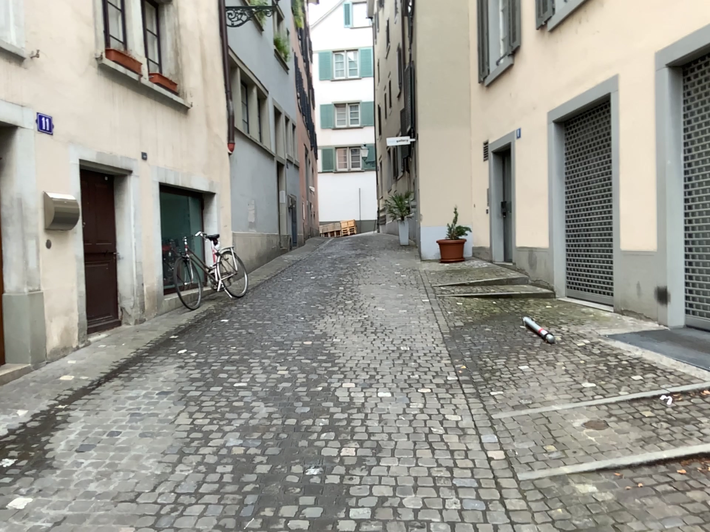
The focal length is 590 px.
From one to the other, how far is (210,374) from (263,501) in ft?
6.87

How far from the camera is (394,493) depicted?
2812 mm

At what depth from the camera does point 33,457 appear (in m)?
3.22

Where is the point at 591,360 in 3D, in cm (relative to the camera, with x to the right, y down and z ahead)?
(190, 74, 462)

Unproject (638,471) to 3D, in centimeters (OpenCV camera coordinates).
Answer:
(142, 101, 290)

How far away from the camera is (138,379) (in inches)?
182

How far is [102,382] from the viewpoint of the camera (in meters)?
4.56

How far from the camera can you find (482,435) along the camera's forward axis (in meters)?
3.43

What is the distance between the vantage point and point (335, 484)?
9.52 ft

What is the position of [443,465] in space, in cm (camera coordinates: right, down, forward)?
(50, 104, 308)

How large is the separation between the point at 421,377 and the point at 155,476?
2189 mm

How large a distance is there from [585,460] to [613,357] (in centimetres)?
185

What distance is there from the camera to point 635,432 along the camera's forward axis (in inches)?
130

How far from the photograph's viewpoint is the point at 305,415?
380 cm

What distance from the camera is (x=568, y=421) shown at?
11.5 feet
